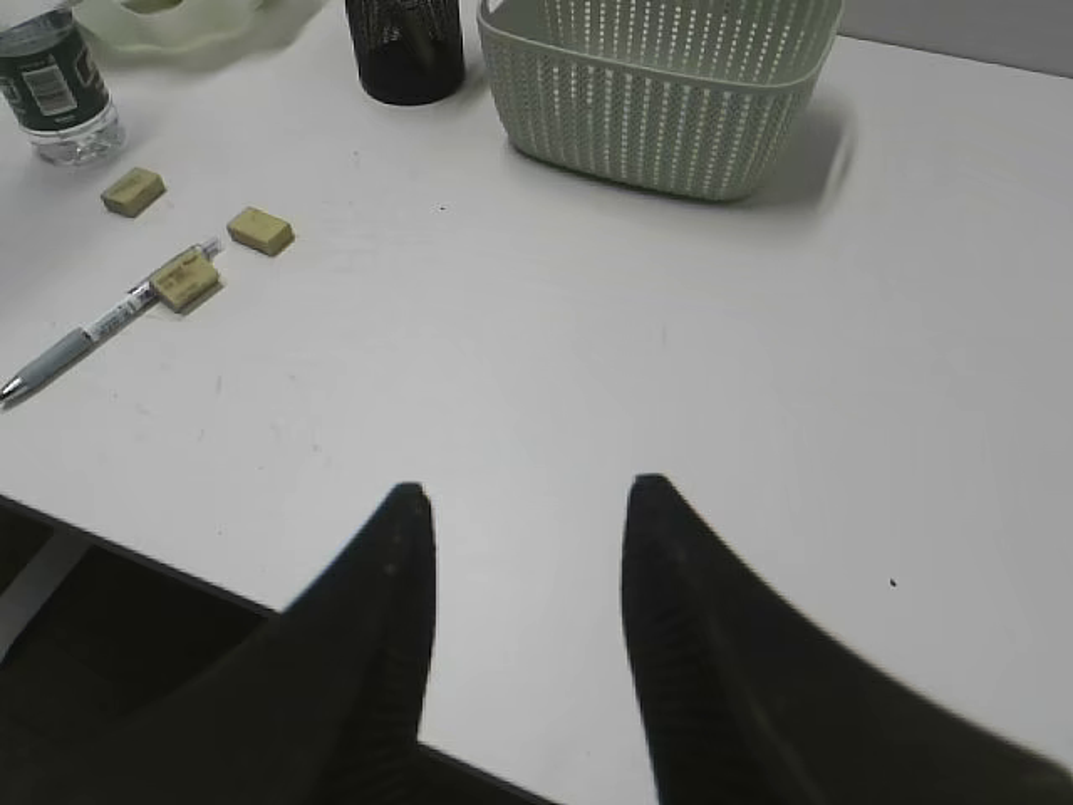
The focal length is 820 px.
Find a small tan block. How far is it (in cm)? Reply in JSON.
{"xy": [259, 230], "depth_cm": 48.7}
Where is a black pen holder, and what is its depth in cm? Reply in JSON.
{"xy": [408, 41], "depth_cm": 55.3}
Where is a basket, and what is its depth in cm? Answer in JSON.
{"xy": [673, 96], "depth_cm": 44.7}
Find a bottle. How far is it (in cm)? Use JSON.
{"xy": [54, 88], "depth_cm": 51.3}
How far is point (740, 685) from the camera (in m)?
0.071
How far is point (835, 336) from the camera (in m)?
0.434
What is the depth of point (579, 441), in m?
0.397
